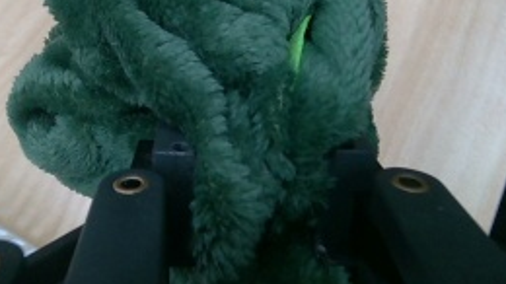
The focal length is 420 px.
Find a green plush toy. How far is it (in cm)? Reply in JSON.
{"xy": [216, 37], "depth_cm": 7.4}
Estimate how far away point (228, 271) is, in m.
0.08
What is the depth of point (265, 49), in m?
0.07
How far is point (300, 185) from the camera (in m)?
0.08
